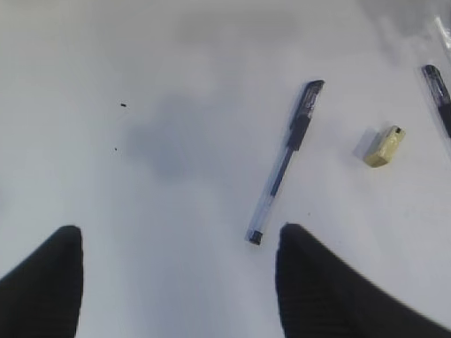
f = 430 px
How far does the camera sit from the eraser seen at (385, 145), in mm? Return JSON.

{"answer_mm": 349}

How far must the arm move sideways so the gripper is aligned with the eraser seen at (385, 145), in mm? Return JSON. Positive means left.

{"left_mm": -165}

